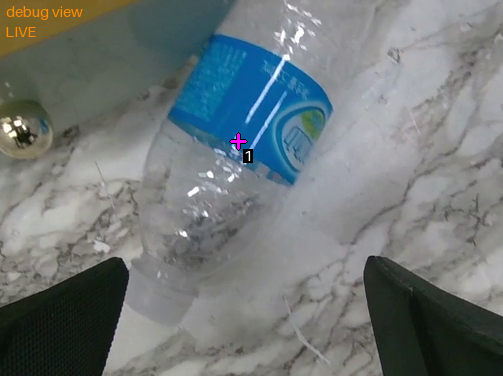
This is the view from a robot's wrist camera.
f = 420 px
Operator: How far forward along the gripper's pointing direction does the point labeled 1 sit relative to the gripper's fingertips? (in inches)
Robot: 1.7
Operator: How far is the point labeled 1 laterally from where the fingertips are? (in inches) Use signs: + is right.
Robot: -0.1
